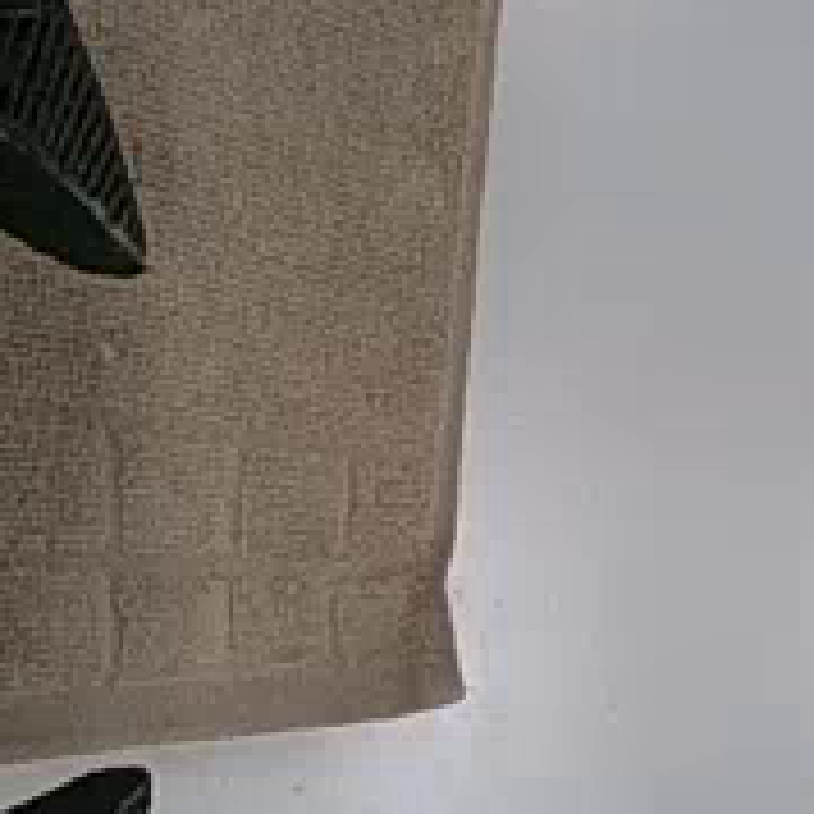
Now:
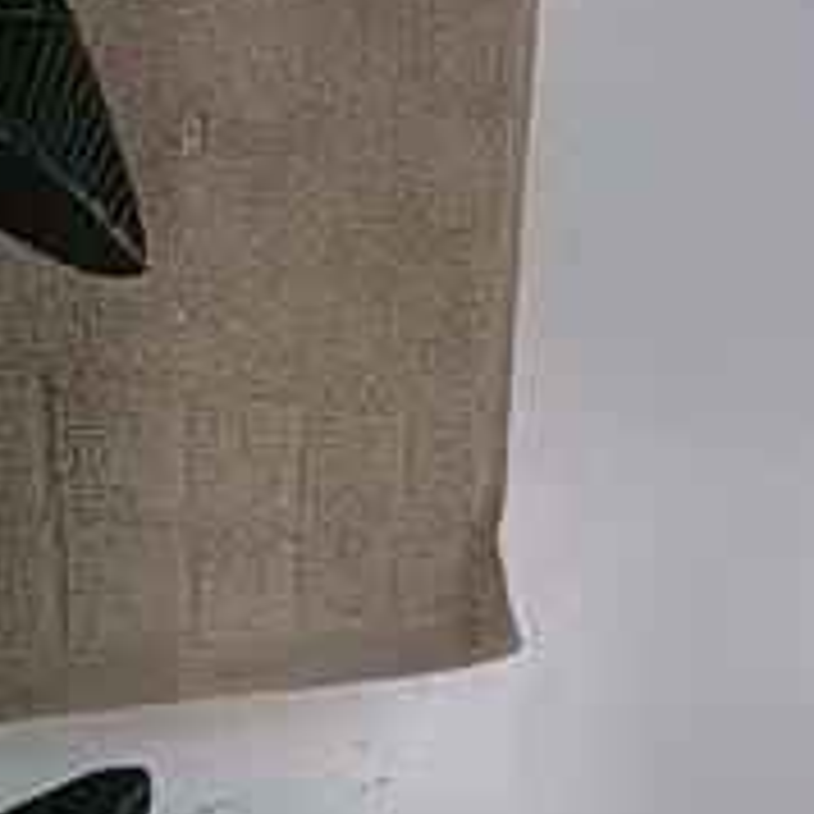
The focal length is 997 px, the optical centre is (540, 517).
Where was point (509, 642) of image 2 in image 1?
[454, 689]
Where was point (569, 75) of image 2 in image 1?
[532, 109]
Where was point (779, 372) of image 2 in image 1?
[750, 410]
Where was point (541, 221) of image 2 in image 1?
[501, 257]
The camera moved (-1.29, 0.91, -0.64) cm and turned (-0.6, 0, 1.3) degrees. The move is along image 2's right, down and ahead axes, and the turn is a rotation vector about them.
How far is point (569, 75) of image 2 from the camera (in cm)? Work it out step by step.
In image 1: (532, 109)
Lens distortion: small
Corrected for the turn = (532, 109) rotated by (0.6, 0, -1.3) degrees = (523, 97)
Disparity in x = 523 − 569 = -46 px
Pixels from centre = 523 − 540 = -17 px
Depth = (focal length × move right − pixels from centre × move ahead) / disparity = (997 × (-1.29) − (-17) × (-0.64)) / (-46) = (-1286.13 − 10.88) / (-46) = -1297.01 / (-46) = 28.2 cm
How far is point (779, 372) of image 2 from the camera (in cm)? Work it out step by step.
In image 1: (750, 410)
Lens distortion: small
Corrected for the turn = (750, 410) rotated by (0.6, 0, -1.3) degrees = (748, 395)
Disparity in x = 748 − 779 = -31 px
Pixels from centre = 748 − 540 = 208 px
Depth = (focal length × move right − pixels from centre × move ahead) / disparity = (997 × (-1.29) − 208 × (-0.64)) / (-31) = (-1286.13 − (-133.12)) / (-31) = -1153.01 / (-31) = 37.2 cm
